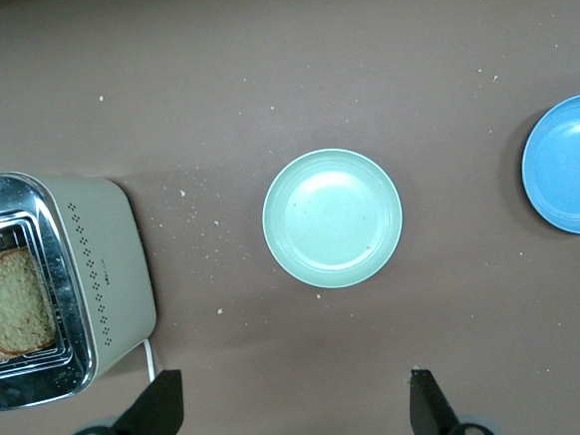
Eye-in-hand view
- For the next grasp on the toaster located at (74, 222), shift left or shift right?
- Left
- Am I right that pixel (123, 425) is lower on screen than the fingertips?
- Yes
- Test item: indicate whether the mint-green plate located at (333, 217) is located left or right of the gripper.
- Right
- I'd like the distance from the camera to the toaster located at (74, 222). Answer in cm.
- ~42.1 centimeters
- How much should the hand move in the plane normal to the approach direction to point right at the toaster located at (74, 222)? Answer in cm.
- Left: 26.2 centimeters, up: 4.9 centimeters
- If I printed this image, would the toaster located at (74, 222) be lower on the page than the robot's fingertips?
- No
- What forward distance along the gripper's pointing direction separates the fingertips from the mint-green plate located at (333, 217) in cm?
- ~41.1 centimeters
